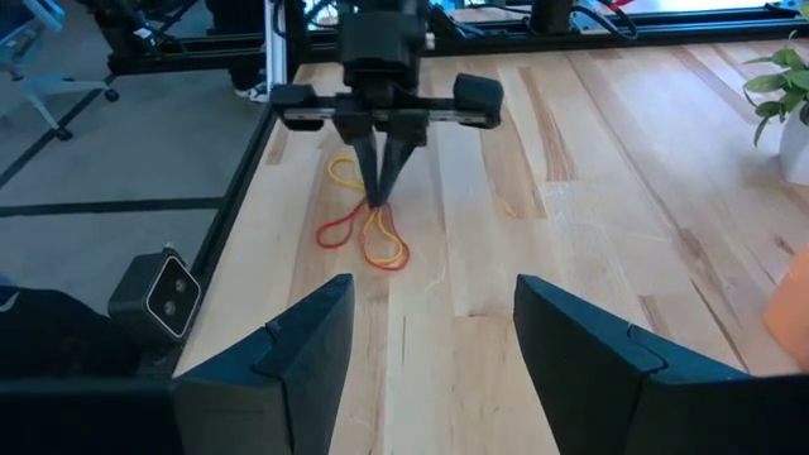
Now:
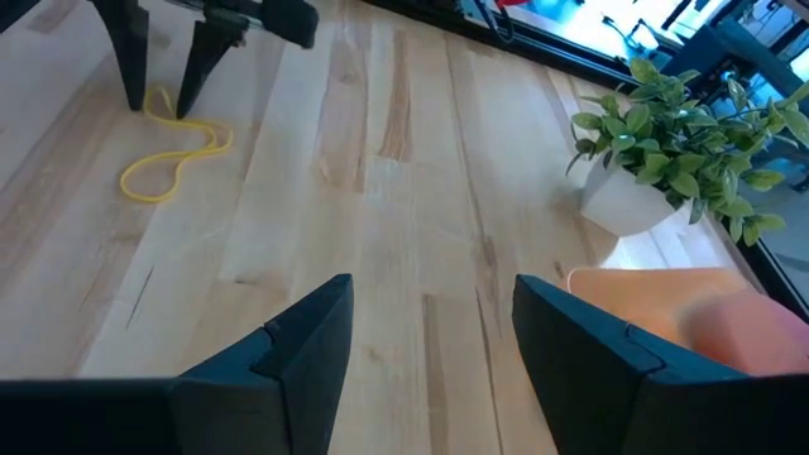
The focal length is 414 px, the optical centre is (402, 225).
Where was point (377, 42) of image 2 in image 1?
[507, 83]
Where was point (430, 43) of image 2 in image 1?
[555, 67]
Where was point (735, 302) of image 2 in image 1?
out of view
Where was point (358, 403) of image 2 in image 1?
hidden
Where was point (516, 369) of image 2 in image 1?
[772, 356]
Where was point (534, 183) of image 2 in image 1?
[715, 164]
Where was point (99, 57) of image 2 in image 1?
[313, 171]
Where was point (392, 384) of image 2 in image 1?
hidden
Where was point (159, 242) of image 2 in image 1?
[402, 295]
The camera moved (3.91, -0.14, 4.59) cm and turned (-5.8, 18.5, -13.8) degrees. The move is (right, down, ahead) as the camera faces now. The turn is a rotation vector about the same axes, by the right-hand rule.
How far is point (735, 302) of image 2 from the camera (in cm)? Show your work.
In image 1: out of view, so can't triangulate
Estimated depth ≈ 34.1 cm
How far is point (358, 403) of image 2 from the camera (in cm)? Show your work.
In image 1: hidden, so can't triangulate
Estimated depth ≈ 22.6 cm
